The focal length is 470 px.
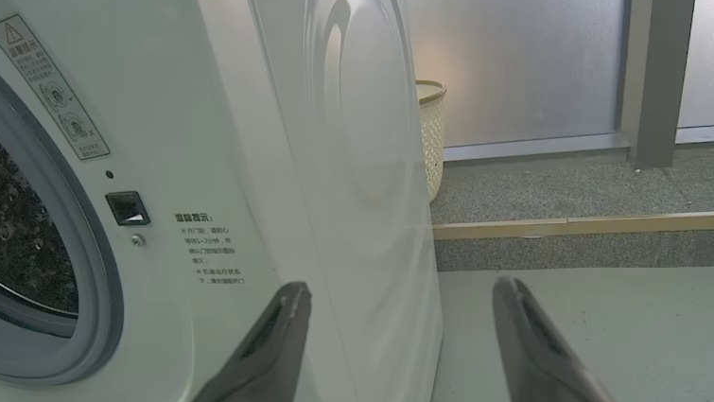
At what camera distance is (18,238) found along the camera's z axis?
0.547 m

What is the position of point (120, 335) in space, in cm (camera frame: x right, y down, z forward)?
(-18.5, 10.6, 37.3)

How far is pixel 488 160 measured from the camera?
47.16 inches

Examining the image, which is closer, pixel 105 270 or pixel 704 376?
pixel 105 270

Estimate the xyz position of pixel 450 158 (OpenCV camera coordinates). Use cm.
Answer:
(24.9, -11.3, 123.4)

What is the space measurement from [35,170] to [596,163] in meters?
1.127

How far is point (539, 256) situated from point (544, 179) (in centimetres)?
21.4

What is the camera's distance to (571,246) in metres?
0.956

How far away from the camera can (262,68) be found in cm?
26.3

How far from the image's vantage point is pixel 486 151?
1213mm

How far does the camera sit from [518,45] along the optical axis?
1.102m

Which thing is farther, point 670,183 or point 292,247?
point 670,183

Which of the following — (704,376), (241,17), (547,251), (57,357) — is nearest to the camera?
(241,17)

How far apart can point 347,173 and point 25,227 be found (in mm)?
403

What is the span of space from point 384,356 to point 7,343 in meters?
0.368

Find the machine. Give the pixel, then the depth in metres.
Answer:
(329, 78), 0.348 metres

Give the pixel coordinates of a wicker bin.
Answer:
(431, 135)

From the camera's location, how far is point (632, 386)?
67.8 cm

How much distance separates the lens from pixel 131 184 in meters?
0.295
